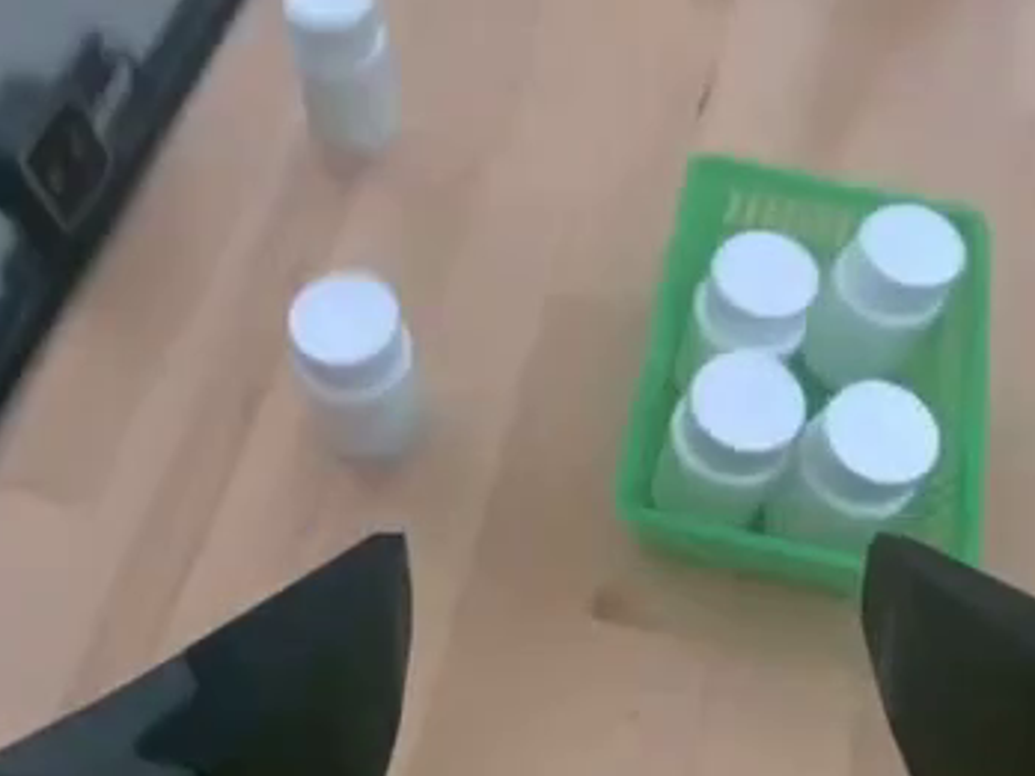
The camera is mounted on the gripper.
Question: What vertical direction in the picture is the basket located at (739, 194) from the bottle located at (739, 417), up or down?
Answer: up

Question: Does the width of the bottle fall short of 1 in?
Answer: No

